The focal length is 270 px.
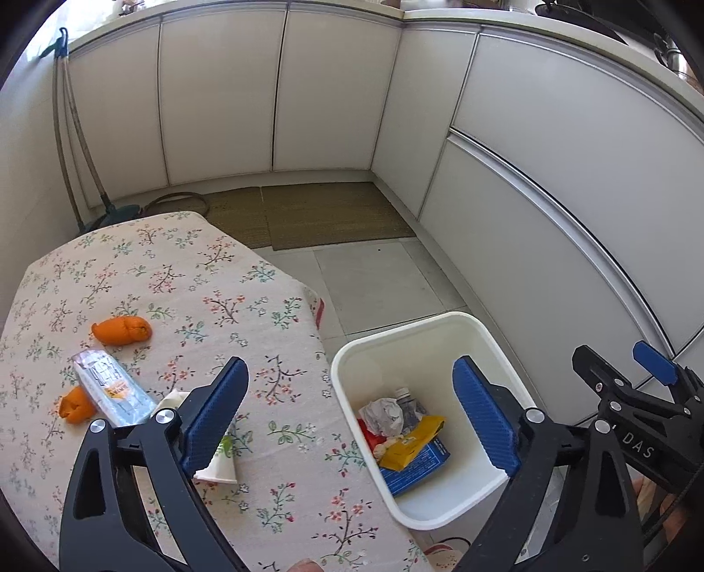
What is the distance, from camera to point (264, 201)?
925 millimetres

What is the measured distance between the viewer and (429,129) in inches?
26.44

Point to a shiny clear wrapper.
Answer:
(112, 387)

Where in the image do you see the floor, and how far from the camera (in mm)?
(383, 282), 748 mm

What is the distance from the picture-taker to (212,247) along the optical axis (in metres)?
0.37

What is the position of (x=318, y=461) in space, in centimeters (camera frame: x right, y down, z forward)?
(-2.9, 15.6, 20.5)

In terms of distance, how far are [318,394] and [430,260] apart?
2.277ft

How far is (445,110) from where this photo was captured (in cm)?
59.2

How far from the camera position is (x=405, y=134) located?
785 mm

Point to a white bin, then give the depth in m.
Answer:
(352,357), 0.297 m

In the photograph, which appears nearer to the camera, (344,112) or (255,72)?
(255,72)

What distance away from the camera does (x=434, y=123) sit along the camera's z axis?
647 mm

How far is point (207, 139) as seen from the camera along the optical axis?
0.72 metres

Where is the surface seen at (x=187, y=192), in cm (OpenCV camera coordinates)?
(-62.4, -36.0, 85.2)

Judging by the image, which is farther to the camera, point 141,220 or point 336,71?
point 336,71

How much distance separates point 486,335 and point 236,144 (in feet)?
3.03

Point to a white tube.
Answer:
(216,462)

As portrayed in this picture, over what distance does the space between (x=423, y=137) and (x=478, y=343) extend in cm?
64.4

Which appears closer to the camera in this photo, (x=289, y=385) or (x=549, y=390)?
(x=289, y=385)

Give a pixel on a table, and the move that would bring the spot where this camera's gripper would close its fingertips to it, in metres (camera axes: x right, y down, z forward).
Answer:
[185, 282], offset (-0.222, -0.042, 0.184)

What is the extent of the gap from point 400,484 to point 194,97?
1109 mm

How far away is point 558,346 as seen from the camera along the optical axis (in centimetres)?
41.8
